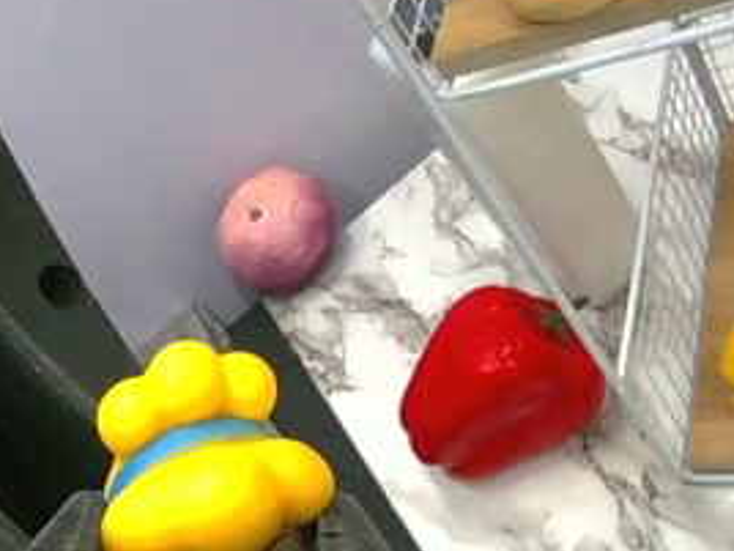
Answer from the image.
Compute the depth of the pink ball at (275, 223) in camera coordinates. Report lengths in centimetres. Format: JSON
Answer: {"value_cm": 64}
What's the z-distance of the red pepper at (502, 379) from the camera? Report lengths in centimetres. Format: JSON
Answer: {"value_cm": 47}
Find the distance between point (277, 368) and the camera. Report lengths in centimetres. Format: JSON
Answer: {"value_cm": 65}
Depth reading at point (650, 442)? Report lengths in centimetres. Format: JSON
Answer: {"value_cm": 48}
